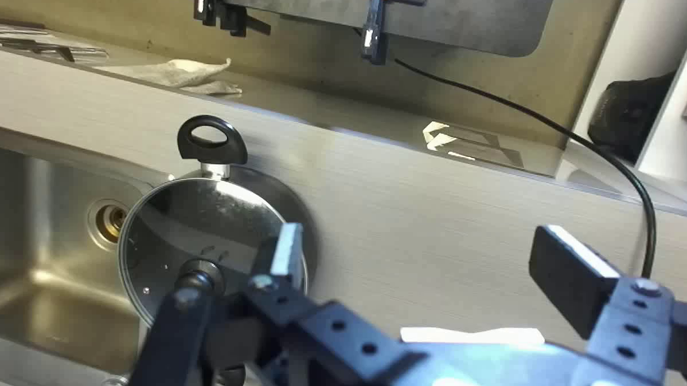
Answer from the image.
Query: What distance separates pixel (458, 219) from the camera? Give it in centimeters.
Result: 55.6 centimeters
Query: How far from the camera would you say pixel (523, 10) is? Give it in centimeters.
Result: 48.0 centimeters
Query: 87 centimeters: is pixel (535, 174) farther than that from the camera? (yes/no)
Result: No
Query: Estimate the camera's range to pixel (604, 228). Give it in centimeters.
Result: 53.0 centimeters
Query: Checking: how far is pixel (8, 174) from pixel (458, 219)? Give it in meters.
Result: 0.835 meters
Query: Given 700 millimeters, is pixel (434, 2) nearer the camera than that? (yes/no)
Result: Yes
